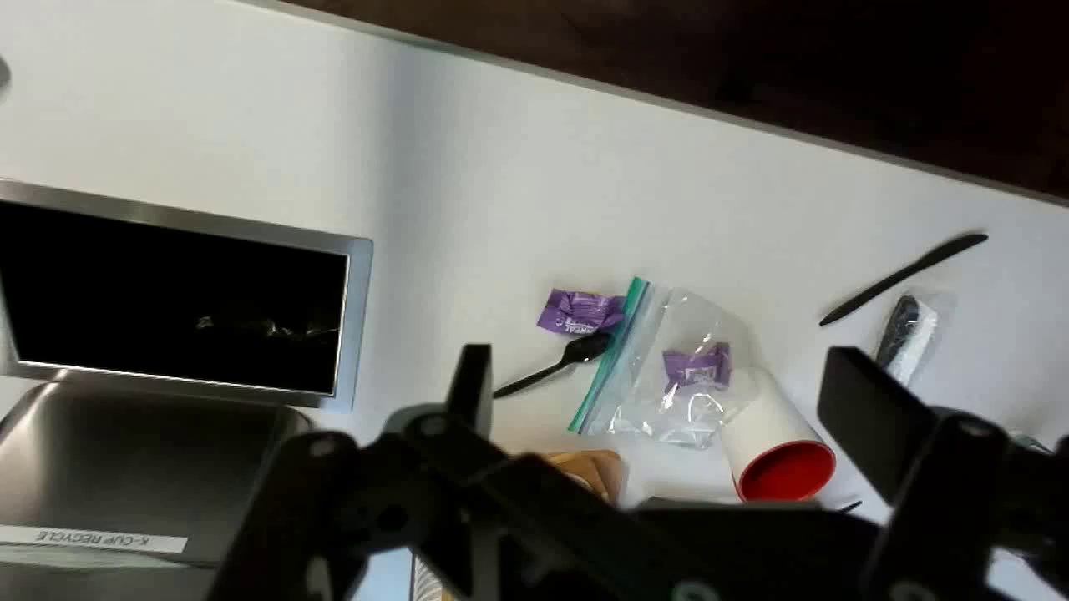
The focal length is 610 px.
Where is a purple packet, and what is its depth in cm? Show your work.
Position in the image: (577, 314)
Opposite edges: (543, 309), (622, 318)
Span in pixels = sqrt((622 - 543)^2 + (318 - 309)^2) = 80 px
True span: about 7.2 cm
Distance = focal length * true span / span in pixels = 610 * 7.2 / 80 = 54.9 cm
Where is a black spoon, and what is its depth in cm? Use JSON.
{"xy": [585, 347], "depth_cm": 56.1}
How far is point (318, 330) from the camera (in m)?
0.54
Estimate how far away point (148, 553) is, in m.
0.45
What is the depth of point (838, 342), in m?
0.61
